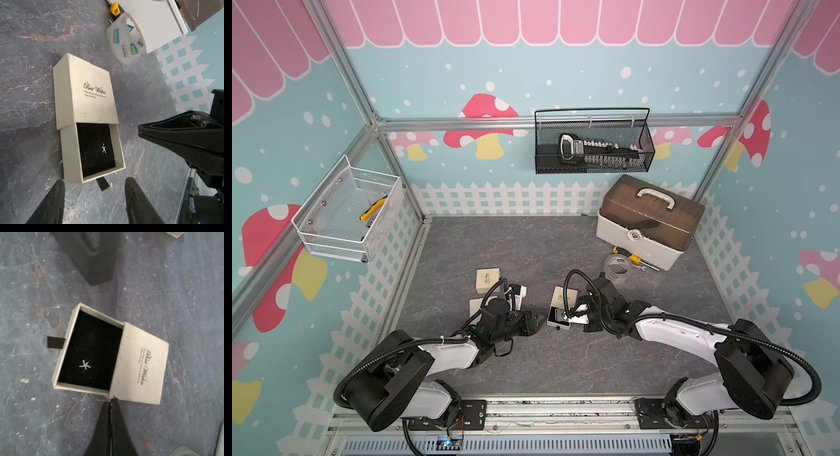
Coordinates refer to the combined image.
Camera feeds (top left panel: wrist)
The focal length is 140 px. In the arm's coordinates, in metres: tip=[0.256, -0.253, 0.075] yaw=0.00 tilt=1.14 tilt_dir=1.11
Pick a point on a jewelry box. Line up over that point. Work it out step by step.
Jewelry box: pixel (85, 92)
Spot straight below the gripper: (49, 186)
Gap right in the picture ≈ 0.011 m
Gap up in the picture ≈ 0.092 m
Picture right, in the arm's axes = (cos(yaw), sin(yaw)) = (cos(0.00), sin(0.00)) = (1.000, 0.000)
Picture up, in the arm's axes = (-sin(yaw), cos(yaw)) = (0.000, 1.000)
Move = gap right × picture right + gap up × picture up = 0.011 × (1.000, 0.000) + 0.092 × (0.000, 1.000) = (0.011, 0.092) m
Target = tip + move = (0.256, -0.253) + (0.011, 0.092) = (0.267, -0.161) m
Length of the move = √(0.011² + 0.092²) = 0.093 m
Lined up to begin with (within 0.02 m)? 0.093 ≥ 0.02, so no
